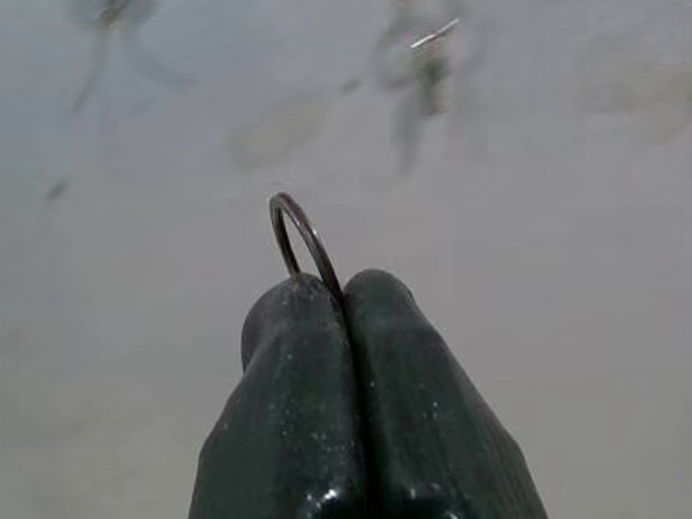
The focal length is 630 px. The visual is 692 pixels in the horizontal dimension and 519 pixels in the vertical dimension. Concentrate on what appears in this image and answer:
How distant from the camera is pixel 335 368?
0.231ft

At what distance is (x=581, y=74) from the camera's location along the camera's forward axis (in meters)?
0.457

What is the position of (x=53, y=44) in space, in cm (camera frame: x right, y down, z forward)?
(-20.6, -15.2, 42.3)

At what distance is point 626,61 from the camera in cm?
45.6

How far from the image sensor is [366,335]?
7.9 centimetres

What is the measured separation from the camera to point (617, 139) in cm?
47.8

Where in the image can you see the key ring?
(308, 234)

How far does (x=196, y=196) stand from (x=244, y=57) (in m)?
0.110

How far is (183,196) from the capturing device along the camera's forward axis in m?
0.474

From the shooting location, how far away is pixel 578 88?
18.14 inches

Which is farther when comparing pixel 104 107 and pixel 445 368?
pixel 104 107

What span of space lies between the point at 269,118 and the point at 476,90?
0.149m

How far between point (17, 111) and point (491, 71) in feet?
1.129

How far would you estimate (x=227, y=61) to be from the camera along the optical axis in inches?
17.18

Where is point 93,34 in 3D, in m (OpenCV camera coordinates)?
(-0.176, -0.157, 0.423)

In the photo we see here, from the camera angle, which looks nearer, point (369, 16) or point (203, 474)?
point (203, 474)

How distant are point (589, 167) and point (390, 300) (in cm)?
44.0

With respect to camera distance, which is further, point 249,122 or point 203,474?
point 249,122
